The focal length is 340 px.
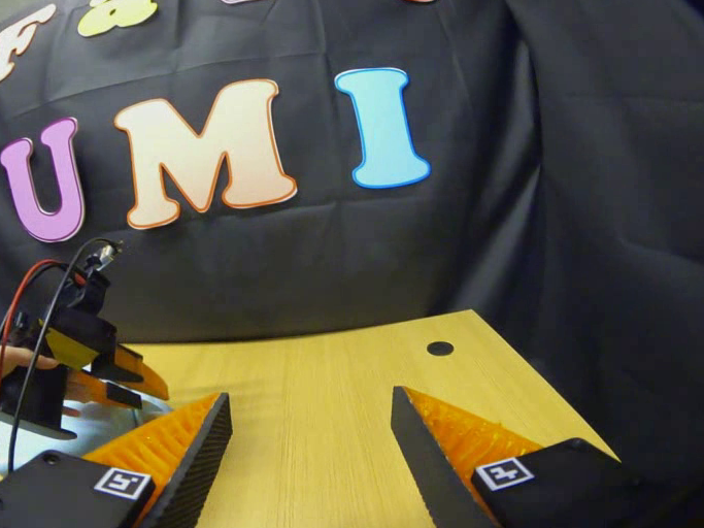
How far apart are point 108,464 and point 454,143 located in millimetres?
797

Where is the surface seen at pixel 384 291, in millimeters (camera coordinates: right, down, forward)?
(77, 72, 758)

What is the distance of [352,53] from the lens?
61.8cm

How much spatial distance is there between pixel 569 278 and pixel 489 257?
0.233 m

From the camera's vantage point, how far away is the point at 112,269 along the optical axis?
611mm

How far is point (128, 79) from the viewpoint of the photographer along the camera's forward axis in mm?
513

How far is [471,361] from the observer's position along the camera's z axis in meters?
0.613

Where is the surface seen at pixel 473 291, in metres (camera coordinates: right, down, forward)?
(0.314, 0.080, 0.806)

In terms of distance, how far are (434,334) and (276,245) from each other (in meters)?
0.420

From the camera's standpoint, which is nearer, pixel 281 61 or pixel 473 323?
pixel 281 61

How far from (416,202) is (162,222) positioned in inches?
21.68

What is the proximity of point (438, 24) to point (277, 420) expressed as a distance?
3.566ft

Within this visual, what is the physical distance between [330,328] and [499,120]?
72.5 cm

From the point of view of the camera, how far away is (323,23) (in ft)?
1.942

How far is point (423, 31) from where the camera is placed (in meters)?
0.629

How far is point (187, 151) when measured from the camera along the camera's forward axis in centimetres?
58.3

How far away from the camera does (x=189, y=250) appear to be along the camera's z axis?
0.640m

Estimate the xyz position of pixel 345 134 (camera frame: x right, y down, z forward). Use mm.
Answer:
(-7, -307, 645)

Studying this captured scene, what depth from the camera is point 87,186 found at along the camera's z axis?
535mm

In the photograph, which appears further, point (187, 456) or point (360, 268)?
point (360, 268)

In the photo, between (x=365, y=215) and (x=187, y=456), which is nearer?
(x=187, y=456)
